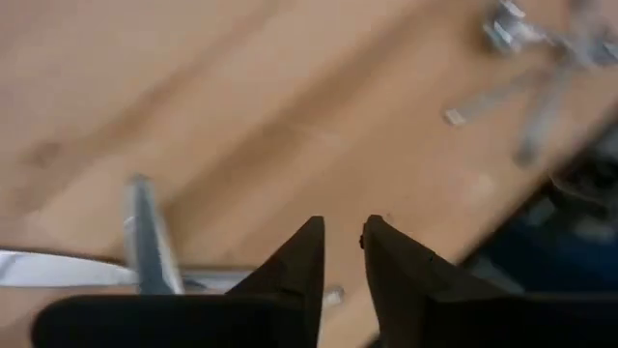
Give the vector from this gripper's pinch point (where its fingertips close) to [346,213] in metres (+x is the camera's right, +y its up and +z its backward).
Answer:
(0.013, -0.005, -0.097)

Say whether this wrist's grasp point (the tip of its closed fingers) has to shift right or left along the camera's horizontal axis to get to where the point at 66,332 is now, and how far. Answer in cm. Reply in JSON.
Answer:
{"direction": "left", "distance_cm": 3.8}

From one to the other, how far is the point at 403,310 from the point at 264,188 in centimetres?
12.6

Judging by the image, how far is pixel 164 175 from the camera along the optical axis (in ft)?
0.537

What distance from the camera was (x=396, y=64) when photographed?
19.4 cm

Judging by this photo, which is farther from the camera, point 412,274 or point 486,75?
point 486,75

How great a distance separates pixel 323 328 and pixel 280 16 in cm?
20.3

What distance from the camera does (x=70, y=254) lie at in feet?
0.516

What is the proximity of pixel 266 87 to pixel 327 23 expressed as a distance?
5.0 centimetres

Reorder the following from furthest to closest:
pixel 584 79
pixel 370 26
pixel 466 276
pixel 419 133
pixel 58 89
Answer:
pixel 584 79 > pixel 419 133 > pixel 370 26 > pixel 58 89 > pixel 466 276

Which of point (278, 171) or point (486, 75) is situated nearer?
point (278, 171)

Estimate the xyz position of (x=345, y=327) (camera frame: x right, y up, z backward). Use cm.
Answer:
(2.5, -11.1, -23.0)

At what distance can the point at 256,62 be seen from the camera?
16.6 cm

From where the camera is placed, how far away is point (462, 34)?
20.5 centimetres

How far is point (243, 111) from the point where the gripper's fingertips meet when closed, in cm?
9.4

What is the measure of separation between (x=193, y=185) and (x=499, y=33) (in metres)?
0.214

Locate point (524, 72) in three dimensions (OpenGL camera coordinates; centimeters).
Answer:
(15.9, 7.7, -23.1)

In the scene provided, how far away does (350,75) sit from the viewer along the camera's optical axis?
18.6cm

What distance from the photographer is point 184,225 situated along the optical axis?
6.82 inches

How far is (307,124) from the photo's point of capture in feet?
0.603

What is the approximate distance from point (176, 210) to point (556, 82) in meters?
0.293

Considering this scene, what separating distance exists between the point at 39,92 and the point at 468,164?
26.0cm

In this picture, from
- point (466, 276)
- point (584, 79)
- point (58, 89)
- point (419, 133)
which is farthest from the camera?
point (584, 79)

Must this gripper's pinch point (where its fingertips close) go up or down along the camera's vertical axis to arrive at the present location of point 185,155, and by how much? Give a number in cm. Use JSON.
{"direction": "up", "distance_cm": 3.1}

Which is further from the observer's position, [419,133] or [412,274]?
[419,133]

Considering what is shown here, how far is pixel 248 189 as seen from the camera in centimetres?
18.1

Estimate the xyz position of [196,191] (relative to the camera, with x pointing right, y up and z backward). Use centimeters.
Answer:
(-6.3, -0.8, -17.1)
